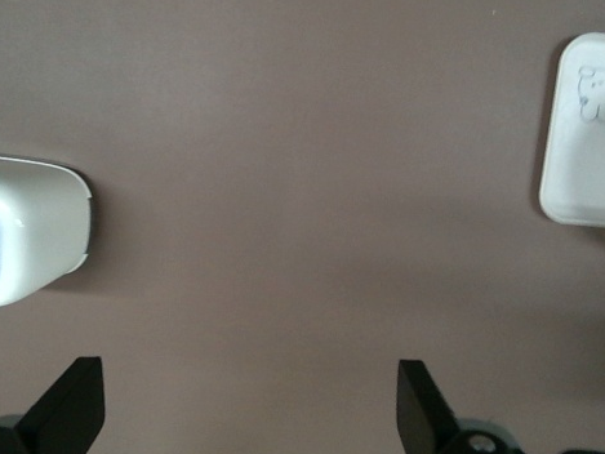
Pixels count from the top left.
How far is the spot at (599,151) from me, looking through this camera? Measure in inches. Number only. 23.8
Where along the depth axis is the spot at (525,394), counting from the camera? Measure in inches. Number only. 26.2
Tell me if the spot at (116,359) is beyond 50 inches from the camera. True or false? False
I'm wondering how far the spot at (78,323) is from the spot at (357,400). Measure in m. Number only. 0.375
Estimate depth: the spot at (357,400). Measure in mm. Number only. 663
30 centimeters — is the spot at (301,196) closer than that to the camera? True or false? False
